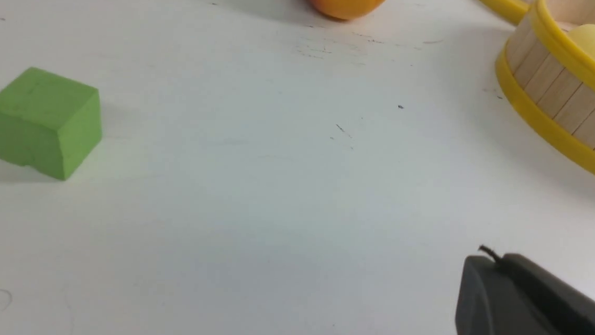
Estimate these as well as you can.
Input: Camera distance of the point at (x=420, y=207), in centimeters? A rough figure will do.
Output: Roughly 28 centimeters.
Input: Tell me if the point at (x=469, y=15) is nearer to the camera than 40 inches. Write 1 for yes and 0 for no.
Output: 1
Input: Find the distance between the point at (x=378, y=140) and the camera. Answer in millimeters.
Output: Roughly 309 millimeters.
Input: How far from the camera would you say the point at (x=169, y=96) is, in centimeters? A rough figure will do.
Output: Roughly 29 centimeters.
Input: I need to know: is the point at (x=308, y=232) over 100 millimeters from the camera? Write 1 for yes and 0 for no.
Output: 1
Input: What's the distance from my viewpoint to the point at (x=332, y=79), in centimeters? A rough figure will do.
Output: Roughly 34 centimeters.
